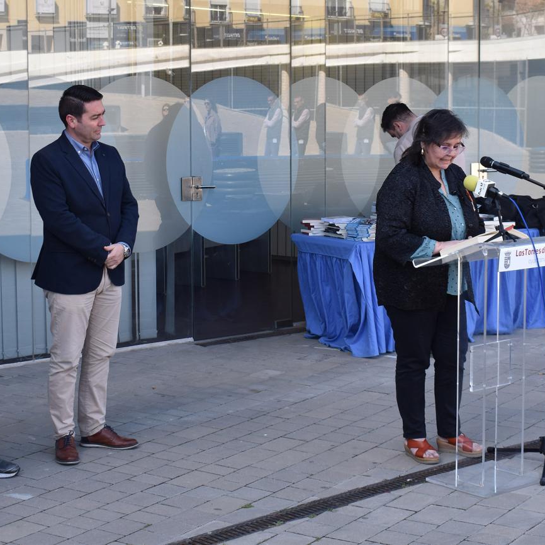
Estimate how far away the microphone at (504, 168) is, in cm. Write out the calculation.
Edge pixels: (480, 159), (529, 176)
True size across the line of sight ≈ 25.1 cm
Size in pixels = √((529 - 480)² + (176 - 159)²) = 52 px
Focal length ≈ 1010 px
Distance = focal length × true size / size in pixels = 1010 × 25.1 / 52 = 487.5 cm
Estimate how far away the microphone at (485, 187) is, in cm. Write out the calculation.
Edge pixels: (463, 183), (503, 194)
True size across the line of sight ≈ 19.6 cm
Size in pixels = √((503 - 463)² + (194 - 183)²) = 41 px
Distance = focal length × true size / size in pixels = 1010 × 19.6 / 41 = 482.8 cm
